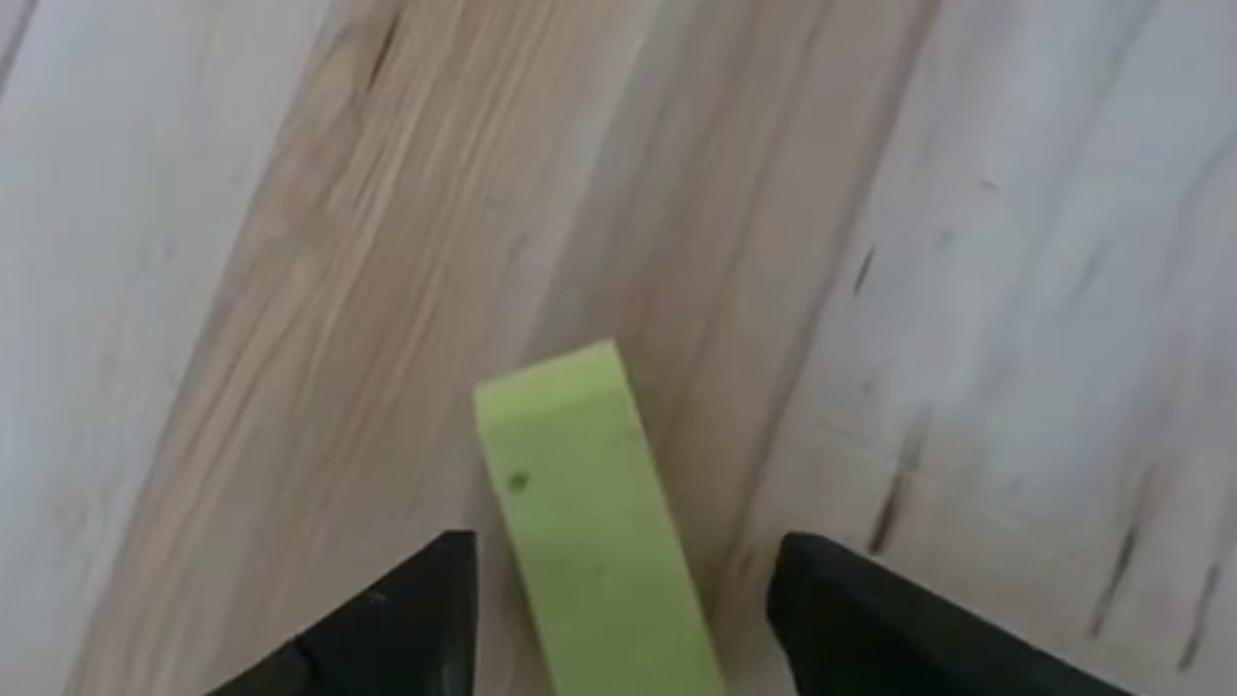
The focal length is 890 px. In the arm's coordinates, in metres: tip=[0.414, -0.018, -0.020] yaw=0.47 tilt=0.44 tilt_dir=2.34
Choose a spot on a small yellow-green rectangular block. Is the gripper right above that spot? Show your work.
Small yellow-green rectangular block: at (604, 593)
Going straight down, the gripper lands at: (634, 568)
Error right in the image ≈ -0.003 m
Error up in the image ≈ -0.002 m
Image right, in the arm's axes = (cos(yaw), sin(yaw)) = (cos(0.47), sin(0.47)) = (0.892, 0.453)
Image up, in the arm's axes = (-sin(yaw), cos(yaw)) = (-0.453, 0.892)
Move = error right × image right + error up × image up = -0.003 × (0.892, 0.453) + (-0.002) × (-0.453, 0.892) = (-0.002, -0.003) m
Target = tip + move = (0.414, -0.018) + (-0.002, -0.003) = (0.412, -0.021) m
Distance to move = √((-0.002)² + (-0.003)²) = 0.004 m
Lined up (within 0.02 m)? 0.004 < 0.02, so yes
